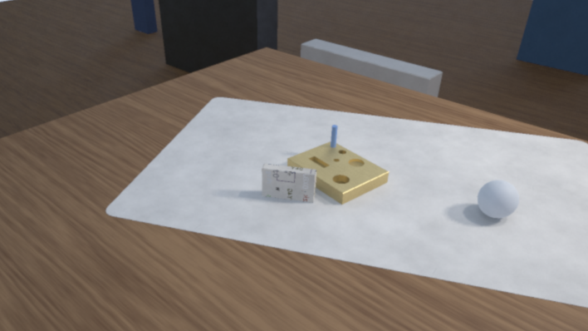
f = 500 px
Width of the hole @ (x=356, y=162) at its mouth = 2 centimetres
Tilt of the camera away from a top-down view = 59°
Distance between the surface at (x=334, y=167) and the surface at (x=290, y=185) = 8 centimetres
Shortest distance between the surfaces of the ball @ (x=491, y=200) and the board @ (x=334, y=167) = 12 centimetres
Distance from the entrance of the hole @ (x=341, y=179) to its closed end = 1 centimetre
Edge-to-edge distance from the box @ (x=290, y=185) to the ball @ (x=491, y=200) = 21 centimetres
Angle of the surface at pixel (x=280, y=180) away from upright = 0°
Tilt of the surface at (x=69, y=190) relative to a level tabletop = 0°
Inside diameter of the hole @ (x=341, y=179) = 2 centimetres
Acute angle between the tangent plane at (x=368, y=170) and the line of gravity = 89°
